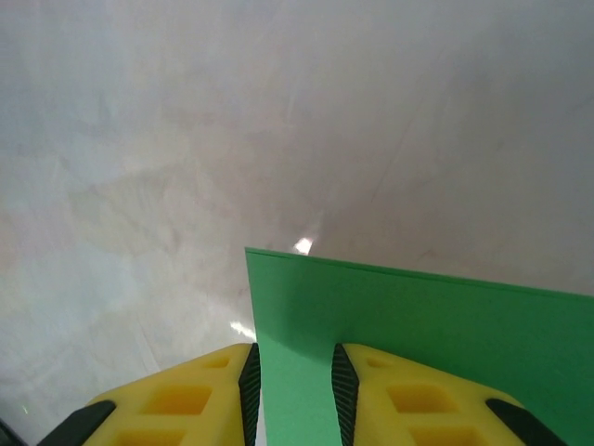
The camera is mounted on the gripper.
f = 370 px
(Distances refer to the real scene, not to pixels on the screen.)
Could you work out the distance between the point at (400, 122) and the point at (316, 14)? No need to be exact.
about 3 centimeters
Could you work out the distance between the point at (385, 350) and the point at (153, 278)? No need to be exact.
about 8 centimeters
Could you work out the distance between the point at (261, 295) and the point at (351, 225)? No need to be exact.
about 3 centimeters
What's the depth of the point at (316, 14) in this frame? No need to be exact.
about 7 centimeters
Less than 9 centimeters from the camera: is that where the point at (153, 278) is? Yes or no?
no
